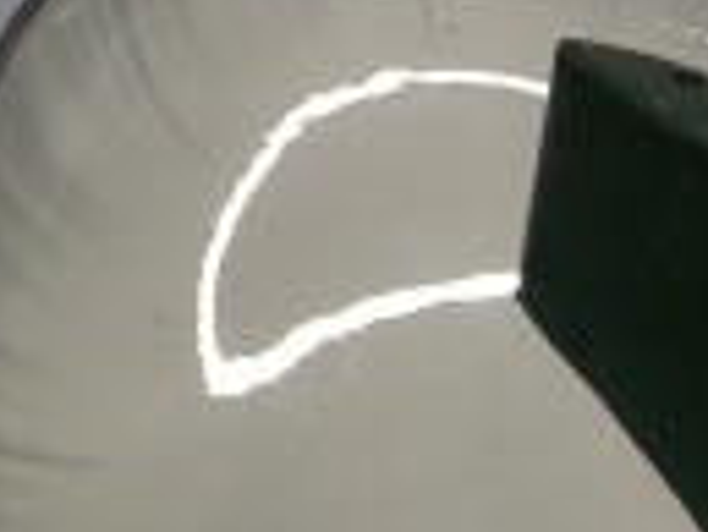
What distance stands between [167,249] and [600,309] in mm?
62

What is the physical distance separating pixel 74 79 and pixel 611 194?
0.213 feet

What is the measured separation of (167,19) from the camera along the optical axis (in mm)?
151

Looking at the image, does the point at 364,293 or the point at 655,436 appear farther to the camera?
the point at 364,293

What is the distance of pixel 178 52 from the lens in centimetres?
15.4

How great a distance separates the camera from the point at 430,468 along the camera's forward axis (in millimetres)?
161

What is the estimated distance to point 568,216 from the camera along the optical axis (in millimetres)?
111

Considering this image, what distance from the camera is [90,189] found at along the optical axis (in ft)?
0.475

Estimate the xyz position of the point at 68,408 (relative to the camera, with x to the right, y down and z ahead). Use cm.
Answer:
(-3.3, 1.7, 13.8)

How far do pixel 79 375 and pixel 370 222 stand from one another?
4.8 cm

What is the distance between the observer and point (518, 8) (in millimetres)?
188

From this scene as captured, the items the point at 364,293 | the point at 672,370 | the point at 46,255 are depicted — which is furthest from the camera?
the point at 364,293

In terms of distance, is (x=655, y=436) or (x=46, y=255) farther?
(x=46, y=255)

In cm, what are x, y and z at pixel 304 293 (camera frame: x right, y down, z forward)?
(-0.7, 0.4, 16.0)

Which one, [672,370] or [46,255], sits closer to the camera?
[672,370]

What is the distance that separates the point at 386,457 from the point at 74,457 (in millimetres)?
42

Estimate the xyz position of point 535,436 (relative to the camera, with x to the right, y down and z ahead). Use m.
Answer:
(0.023, 0.022, 0.170)

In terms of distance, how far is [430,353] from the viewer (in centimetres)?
16.6

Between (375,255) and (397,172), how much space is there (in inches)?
0.54

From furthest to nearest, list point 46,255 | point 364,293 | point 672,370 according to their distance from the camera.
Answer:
point 364,293
point 46,255
point 672,370

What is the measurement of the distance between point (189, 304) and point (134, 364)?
11 mm

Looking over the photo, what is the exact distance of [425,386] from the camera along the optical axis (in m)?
0.164

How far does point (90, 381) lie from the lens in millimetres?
141
